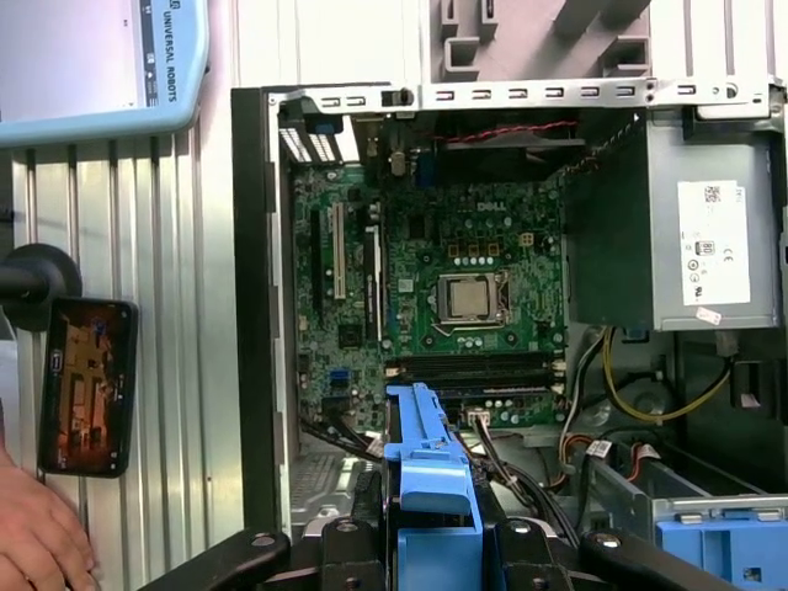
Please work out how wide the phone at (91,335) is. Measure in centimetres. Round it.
Just about 8 cm.
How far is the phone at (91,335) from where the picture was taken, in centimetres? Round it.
I'd estimate 45 cm.
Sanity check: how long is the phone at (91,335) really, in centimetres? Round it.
Looks like 16 cm.
